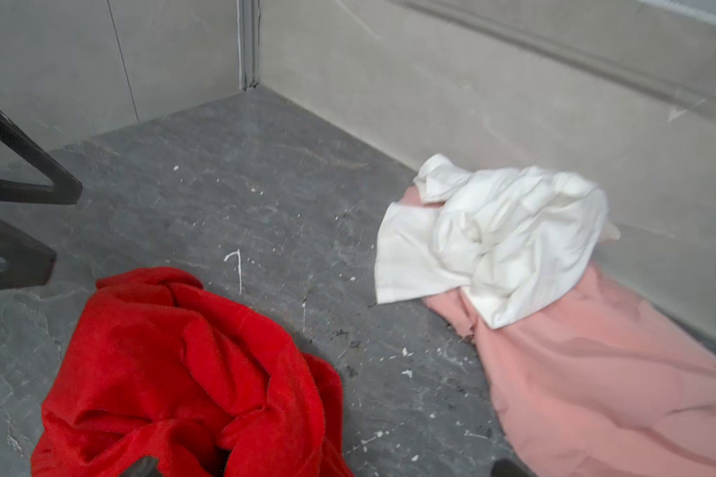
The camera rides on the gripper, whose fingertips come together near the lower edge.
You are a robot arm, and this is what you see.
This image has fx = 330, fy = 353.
In the photo, does the cloth near (186,382) appear to the left of the hand? yes
How far should I advance the hand so its fingertips are level with the cloth near (186,382)? Use millimetres. 125
